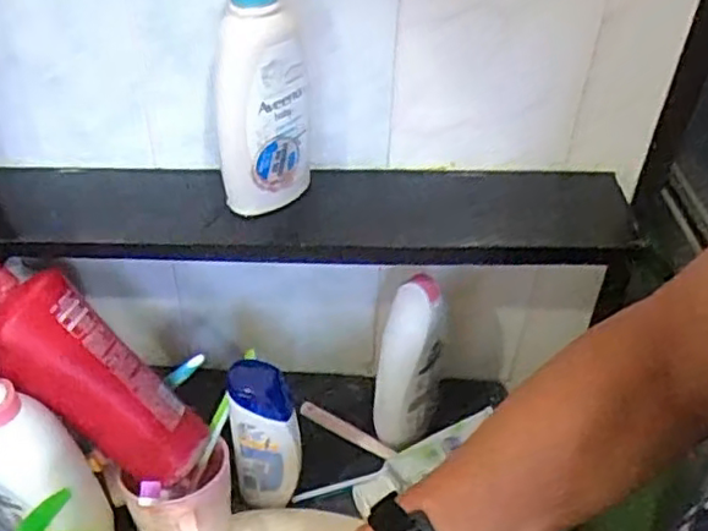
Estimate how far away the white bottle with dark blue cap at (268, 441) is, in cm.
64.9
